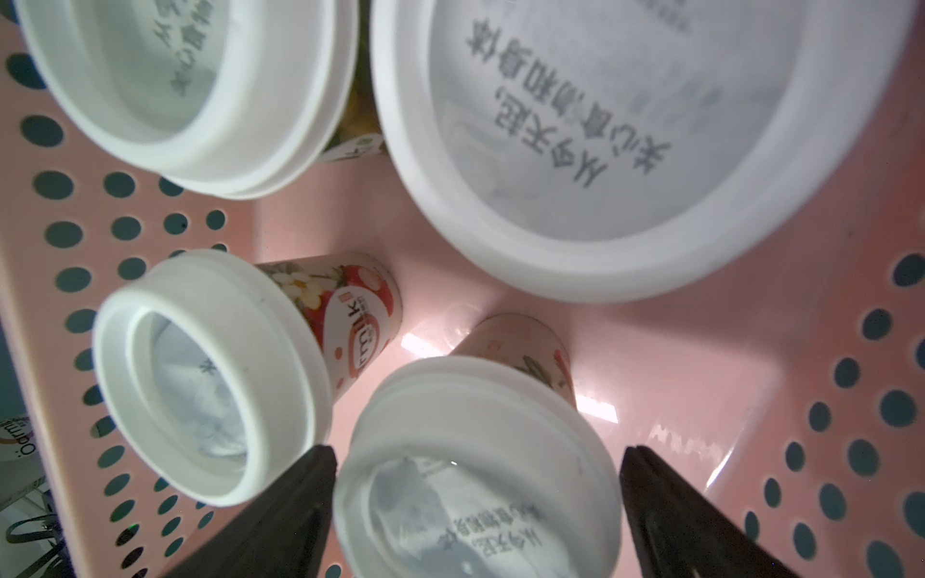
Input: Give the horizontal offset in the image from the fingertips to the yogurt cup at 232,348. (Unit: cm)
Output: That's 5.9 centimetres left.
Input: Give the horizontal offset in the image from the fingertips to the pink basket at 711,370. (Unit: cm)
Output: That's 9.0 centimetres right.
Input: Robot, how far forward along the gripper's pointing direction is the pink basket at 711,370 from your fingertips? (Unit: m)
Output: 0.034 metres more.
